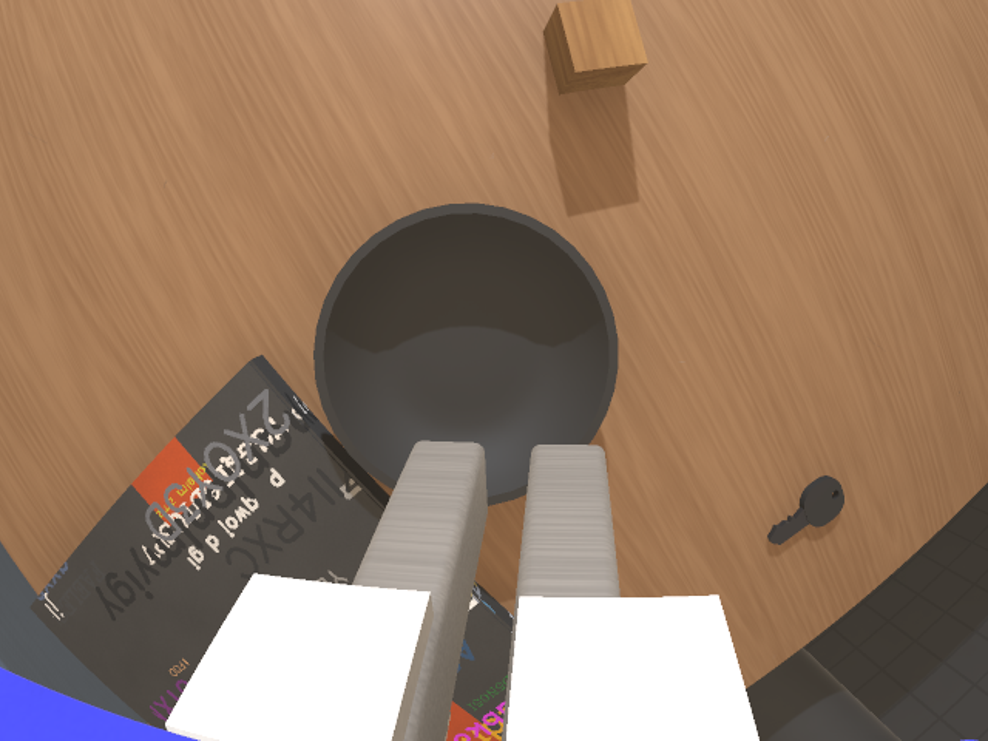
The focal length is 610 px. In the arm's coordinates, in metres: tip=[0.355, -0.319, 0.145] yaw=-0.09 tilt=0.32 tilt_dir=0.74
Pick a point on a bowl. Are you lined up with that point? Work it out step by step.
Bowl: pixel (465, 343)
Where the gripper would land: (476, 397)
Error right in the picture ~ -0.003 m
Error up in the picture ~ 0.018 m
Picture right, in the arm's axes = (cos(yaw), sin(yaw)) = (cos(-0.09), sin(-0.09)) = (0.996, -0.090)
Picture up, in the arm's axes = (-sin(yaw), cos(yaw)) = (0.090, 0.996)
Move = error right * picture right + error up * picture up = -0.003 * (0.996, -0.090) + 0.018 * (0.090, 0.996) = (-0.001, 0.018) m
Target = tip + move = (0.355, -0.319) + (-0.001, 0.018) = (0.354, -0.301) m
Distance to move = sqrt((-0.001)**2 + 0.018**2) = 0.018 m
Lined up (within 0.02 m)? 0.018 < 0.02, so yes
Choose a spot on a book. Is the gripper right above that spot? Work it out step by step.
Book: pixel (230, 527)
Where the gripper would land: (476, 397)
Error right in the picture ~ -0.084 m
Error up in the picture ~ -0.040 m
Picture right, in the arm's axes = (cos(yaw), sin(yaw)) = (cos(-0.09), sin(-0.09)) = (0.996, -0.090)
Picture up, in the arm's axes = (-sin(yaw), cos(yaw)) = (0.090, 0.996)
Move = error right * picture right + error up * picture up = -0.084 * (0.996, -0.090) + (-0.040) * (0.090, 0.996) = (-0.087, -0.032) m
Target = tip + move = (0.355, -0.319) + (-0.087, -0.032) = (0.268, -0.351) m
Distance to move = sqrt((-0.087)**2 + (-0.032)**2) = 0.093 m
Lined up (within 0.02 m)? 0.093 >= 0.02, so no
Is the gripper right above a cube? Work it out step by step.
Cube: pixel (593, 45)
Where the gripper would land: (476, 397)
Error right in the picture ~ 0.033 m
Error up in the picture ~ 0.111 m
Picture right, in the arm's axes = (cos(yaw), sin(yaw)) = (cos(-0.09), sin(-0.09)) = (0.996, -0.090)
Picture up, in the arm's axes = (-sin(yaw), cos(yaw)) = (0.090, 0.996)
Move = error right * picture right + error up * picture up = 0.033 * (0.996, -0.090) + 0.111 * (0.090, 0.996) = (0.043, 0.108) m
Target = tip + move = (0.355, -0.319) + (0.043, 0.108) = (0.398, -0.211) m
Distance to move = sqrt(0.043**2 + 0.108**2) = 0.116 m
Lined up (within 0.02 m)? 0.116 >= 0.02, so no
